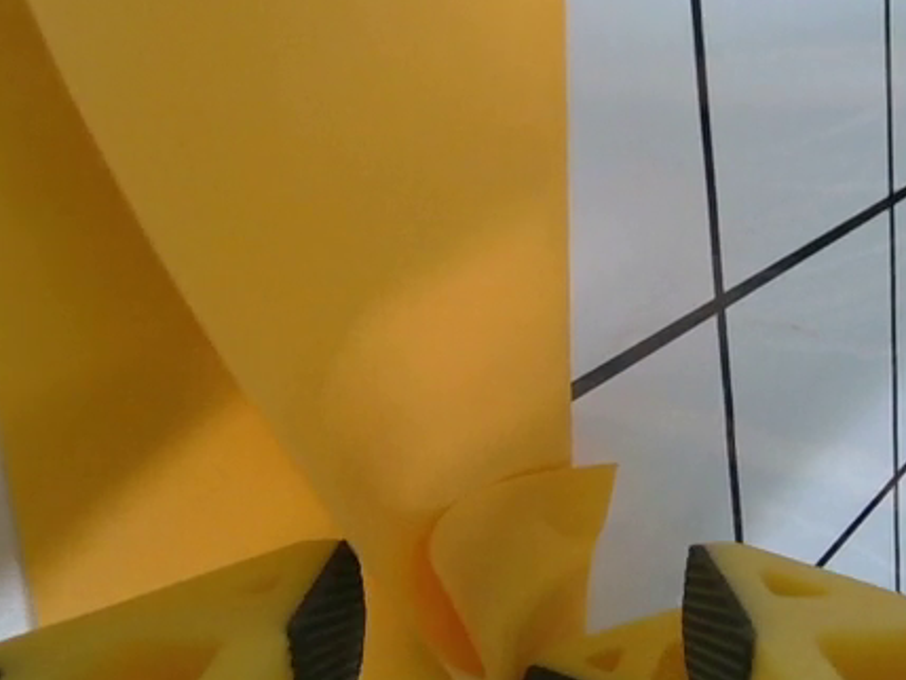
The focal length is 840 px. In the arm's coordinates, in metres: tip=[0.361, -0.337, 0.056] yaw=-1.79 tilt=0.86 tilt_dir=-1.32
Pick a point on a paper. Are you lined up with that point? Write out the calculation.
Paper: pixel (254, 106)
Spot straight below the gripper: (311, 482)
Gap right in the image: about -0.007 m
Gap up in the image: about 0.055 m
Image right, in the arm's axes = (cos(yaw), sin(yaw)) = (cos(-1.79), sin(-1.79)) = (-0.217, -0.976)
Image up, in the arm's axes = (-sin(yaw), cos(yaw)) = (0.976, -0.217)
Move = gap right * image right + gap up * image up = -0.007 * (-0.217, -0.976) + 0.055 * (0.976, -0.217) = (0.055, -0.005) m
New position = tip + move = (0.361, -0.337) + (0.055, -0.005) = (0.416, -0.342) m
Distance to move = sqrt(0.055^2 + (-0.005)^2) = 0.055 m
Lined up (within 0.02 m)? 0.055 >= 0.02, so no
